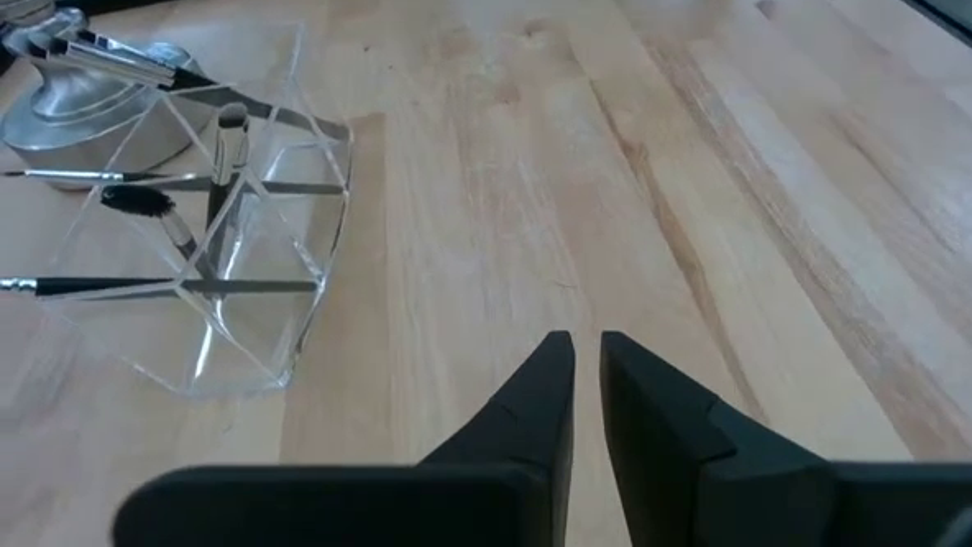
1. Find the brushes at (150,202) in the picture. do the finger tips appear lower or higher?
Lower.
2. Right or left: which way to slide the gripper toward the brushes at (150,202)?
Left.
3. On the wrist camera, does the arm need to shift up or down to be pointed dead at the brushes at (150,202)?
Up.
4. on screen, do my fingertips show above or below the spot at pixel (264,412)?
Above.
